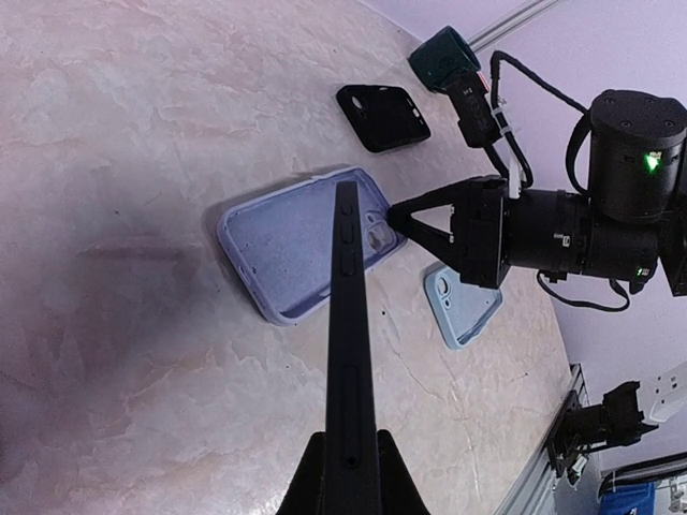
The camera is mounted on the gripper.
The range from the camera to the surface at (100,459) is 12.3 centimetres.
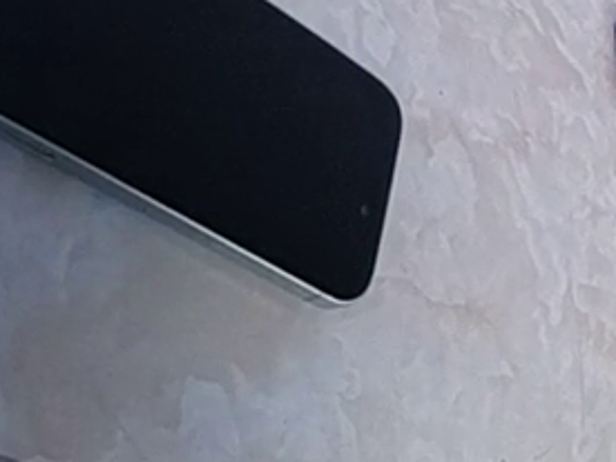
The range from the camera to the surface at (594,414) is 28.2 centimetres.
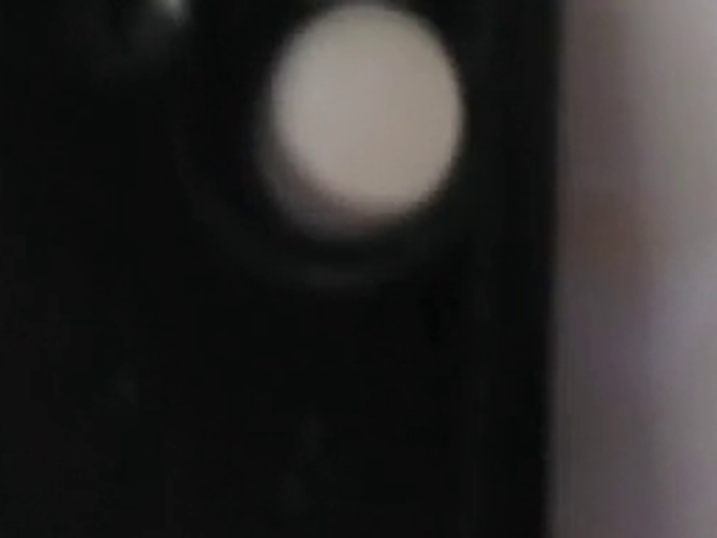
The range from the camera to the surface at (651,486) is 9.7 centimetres.
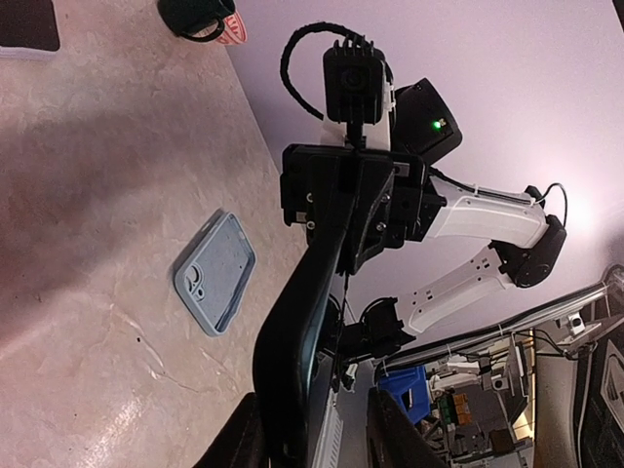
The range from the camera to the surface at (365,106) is 19.8 centimetres.
